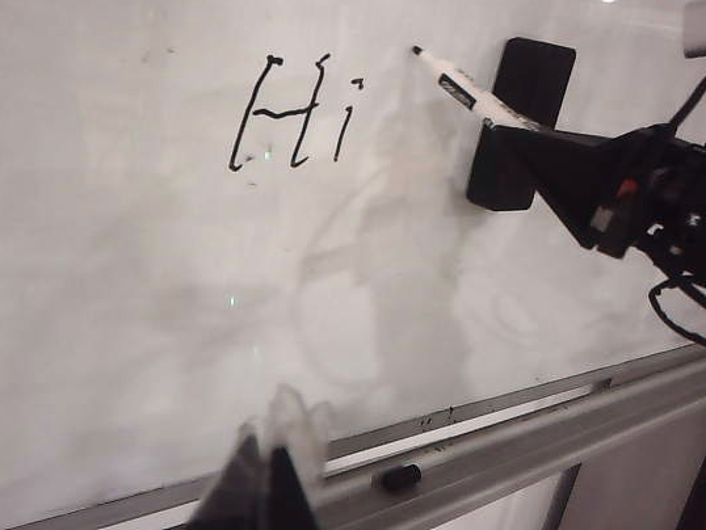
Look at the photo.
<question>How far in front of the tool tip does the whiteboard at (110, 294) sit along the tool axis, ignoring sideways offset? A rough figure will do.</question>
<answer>roughly 19 cm</answer>
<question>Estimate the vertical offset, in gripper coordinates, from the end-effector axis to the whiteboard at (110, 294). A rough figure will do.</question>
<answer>down by 11 cm</answer>
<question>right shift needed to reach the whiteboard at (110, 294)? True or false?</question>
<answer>false</answer>
